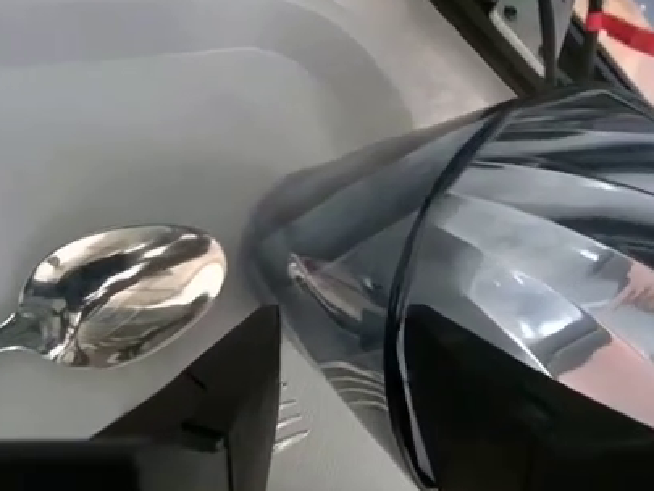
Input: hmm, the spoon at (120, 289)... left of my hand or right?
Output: Left.
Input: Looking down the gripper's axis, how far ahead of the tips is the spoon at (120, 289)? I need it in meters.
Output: 0.050 m.
